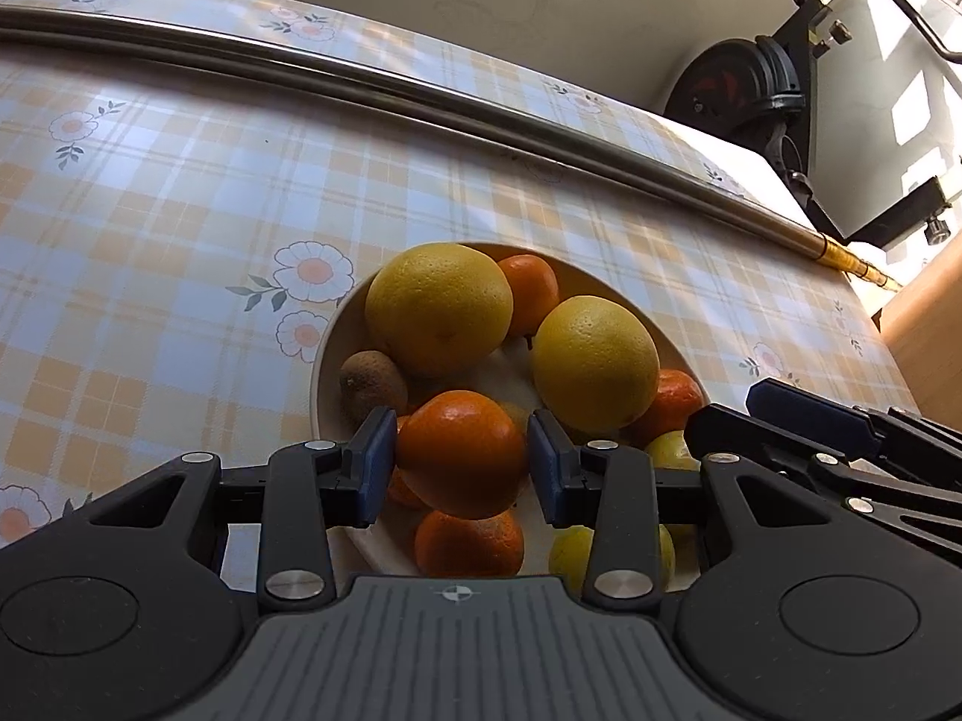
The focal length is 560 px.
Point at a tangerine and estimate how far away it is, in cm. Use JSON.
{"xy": [461, 452], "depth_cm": 13.1}
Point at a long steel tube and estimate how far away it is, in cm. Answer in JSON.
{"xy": [319, 71], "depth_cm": 34.6}
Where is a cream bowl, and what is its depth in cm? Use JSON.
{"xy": [324, 359], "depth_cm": 20.1}
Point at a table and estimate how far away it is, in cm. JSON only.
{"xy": [59, 231], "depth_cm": 21.7}
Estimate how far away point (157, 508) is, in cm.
8.0
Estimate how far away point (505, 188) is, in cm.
36.9
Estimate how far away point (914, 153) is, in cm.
96.3
